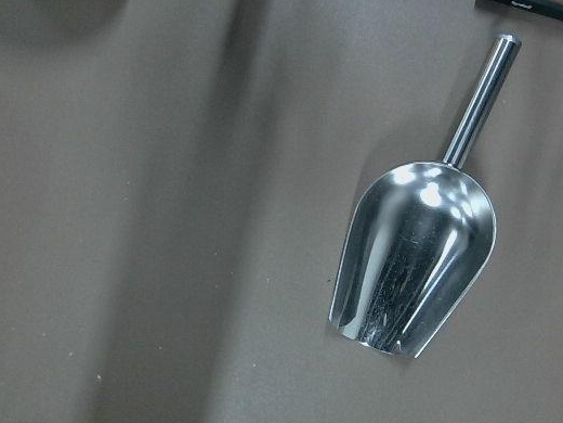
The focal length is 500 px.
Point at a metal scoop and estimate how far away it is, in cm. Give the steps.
Location: (421, 231)
Opposite edges: (401, 165), (495, 233)
Size in pixels = sqrt((495 - 401)^2 + (233 - 165)^2) = 116 px
Physical size ≈ 7.8 cm
Depth = focal length * physical size / size in pixels = 500 * 7.8 / 116 = 33.6 cm
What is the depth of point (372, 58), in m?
0.380
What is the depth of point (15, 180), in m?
0.366
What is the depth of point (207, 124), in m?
0.373
